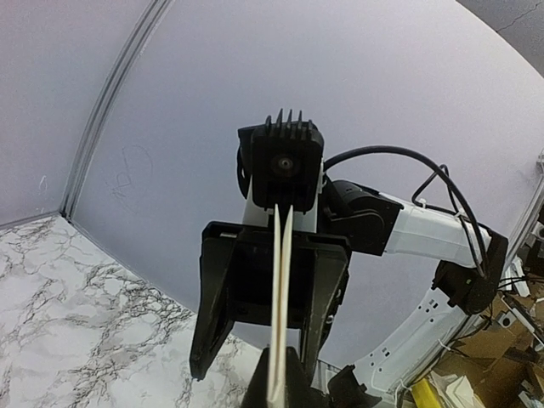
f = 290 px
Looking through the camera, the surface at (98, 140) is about 61.3 centimetres away.
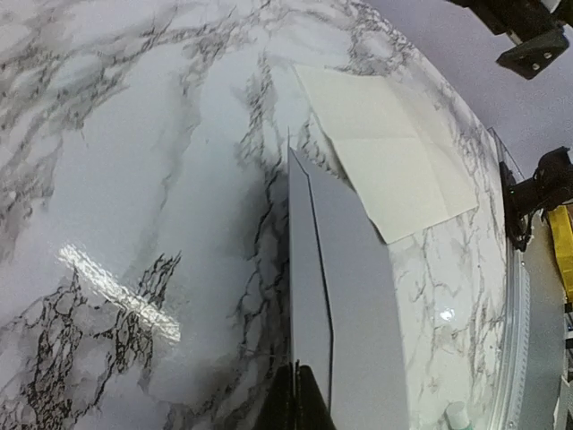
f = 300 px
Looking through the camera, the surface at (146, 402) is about 12.1 centimetres away.
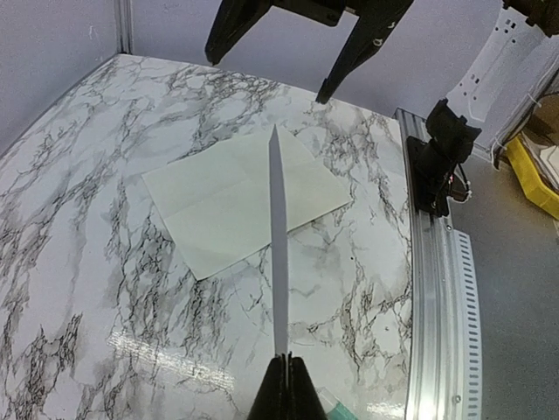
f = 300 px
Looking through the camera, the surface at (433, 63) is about 54.3 centimetres away.
